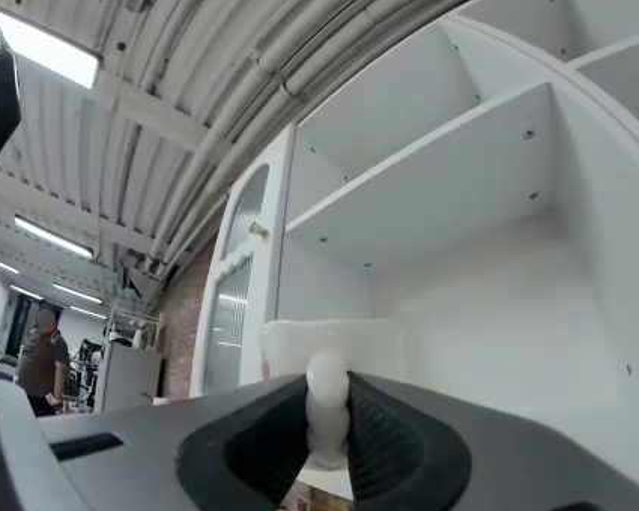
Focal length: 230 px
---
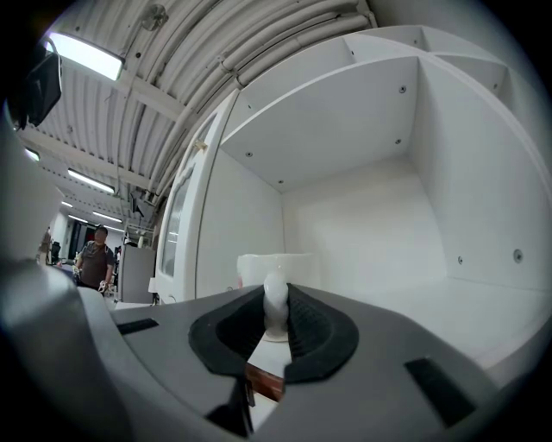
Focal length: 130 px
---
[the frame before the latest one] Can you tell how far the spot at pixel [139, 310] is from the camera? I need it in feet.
Approx. 10.4 feet
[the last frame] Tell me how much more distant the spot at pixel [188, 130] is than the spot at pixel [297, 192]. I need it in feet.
Approx. 2.6 feet
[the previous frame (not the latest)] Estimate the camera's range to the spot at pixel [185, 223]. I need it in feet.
Approx. 6.0 feet
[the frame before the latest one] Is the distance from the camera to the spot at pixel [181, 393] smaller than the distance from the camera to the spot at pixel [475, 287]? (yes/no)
No
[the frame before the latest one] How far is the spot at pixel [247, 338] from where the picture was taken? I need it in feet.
Approx. 1.0 feet
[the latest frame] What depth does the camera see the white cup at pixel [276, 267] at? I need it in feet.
Approx. 0.4 feet
